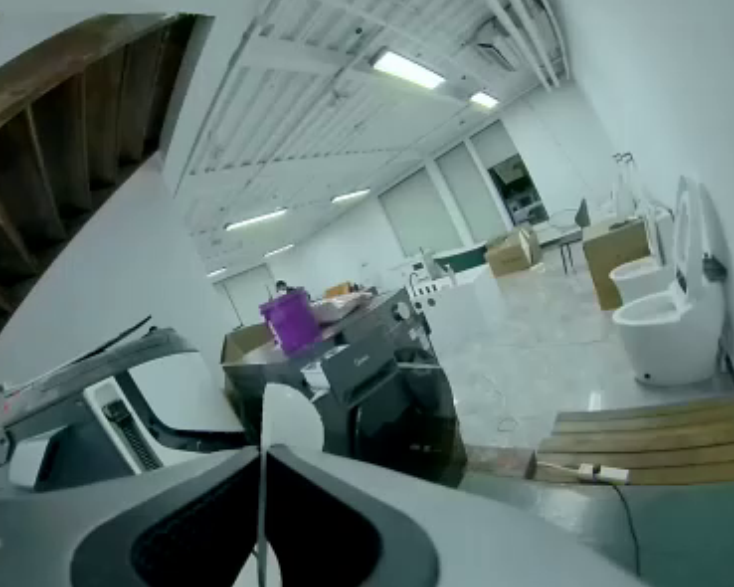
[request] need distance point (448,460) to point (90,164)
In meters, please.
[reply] That's roughly 2.418 meters.
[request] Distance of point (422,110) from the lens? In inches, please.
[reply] Roughly 155.4 inches from the viewpoint.
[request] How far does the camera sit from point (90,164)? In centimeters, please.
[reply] About 120.1 centimeters.
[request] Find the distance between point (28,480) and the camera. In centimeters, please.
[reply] I'd say 26.2 centimeters.
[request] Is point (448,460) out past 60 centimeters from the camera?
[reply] Yes
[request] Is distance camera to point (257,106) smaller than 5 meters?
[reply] Yes
